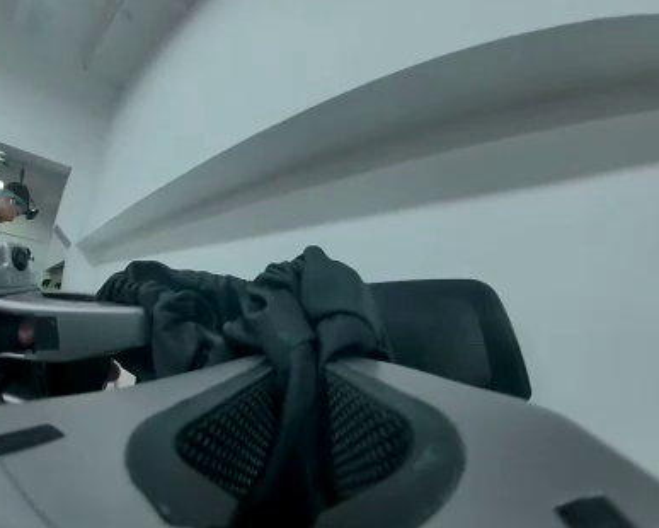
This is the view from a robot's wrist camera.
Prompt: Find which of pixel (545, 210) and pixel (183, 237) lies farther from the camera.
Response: Pixel (183, 237).

